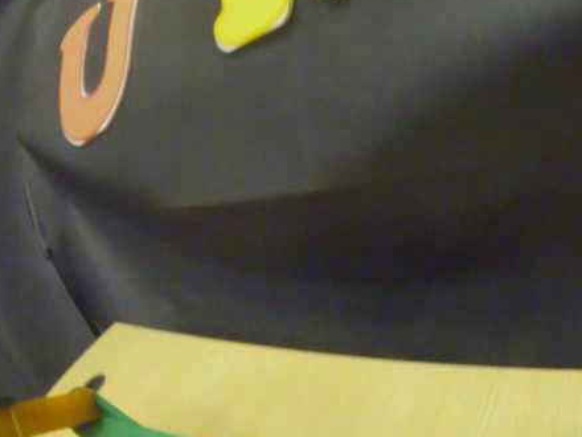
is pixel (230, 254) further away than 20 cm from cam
yes
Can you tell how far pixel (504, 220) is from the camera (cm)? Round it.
27 cm from the camera.
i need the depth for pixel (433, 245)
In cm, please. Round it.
Close to 32 cm.
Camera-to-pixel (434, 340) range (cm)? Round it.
Somewhere near 37 cm.
